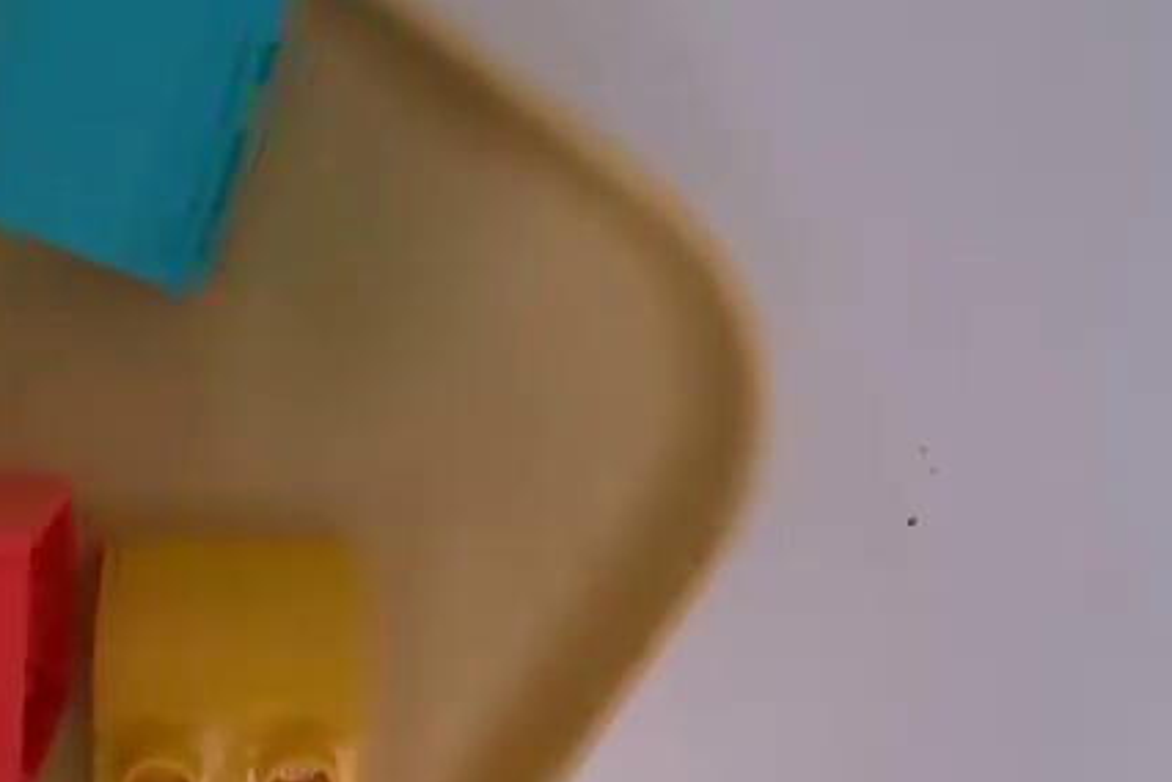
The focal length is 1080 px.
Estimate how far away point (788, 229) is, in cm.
14.6
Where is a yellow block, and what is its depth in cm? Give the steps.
Location: (224, 637)
Edge pixels: (94, 769), (356, 769)
Size in the image = 356 - 94 = 262 px
Physical size ≈ 3.1 cm
Depth = focal length * physical size / size in the image = 1080 * 3.1 / 262 = 12.8 cm
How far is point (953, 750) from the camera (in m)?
0.17
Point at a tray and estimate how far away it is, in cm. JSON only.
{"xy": [469, 359], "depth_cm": 14.2}
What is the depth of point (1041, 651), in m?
0.17
